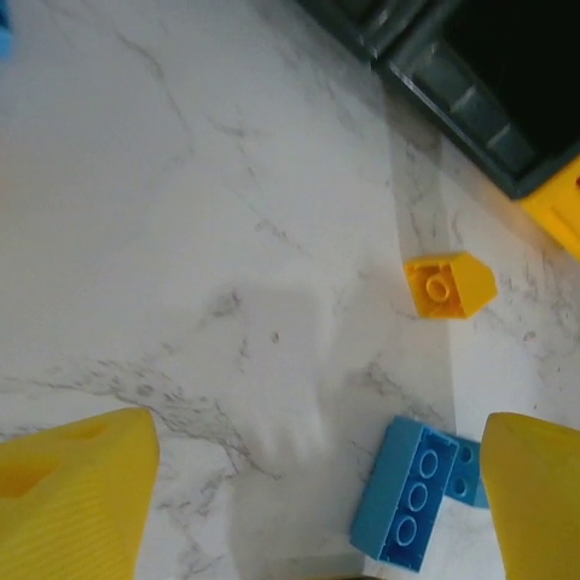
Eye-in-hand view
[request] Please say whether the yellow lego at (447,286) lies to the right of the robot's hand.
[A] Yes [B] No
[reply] A
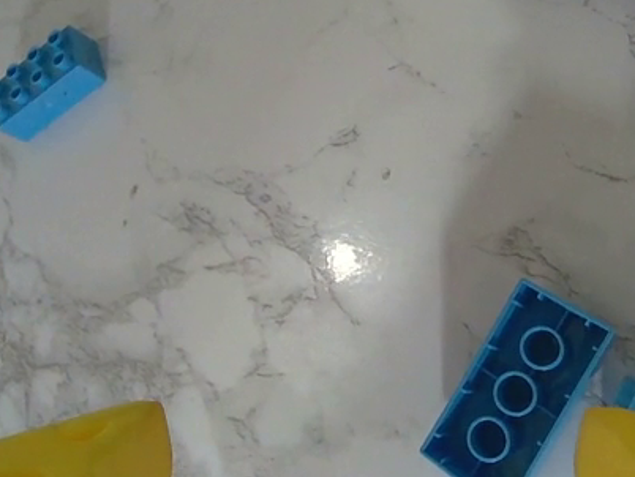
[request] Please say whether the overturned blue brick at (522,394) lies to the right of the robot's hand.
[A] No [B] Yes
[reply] B
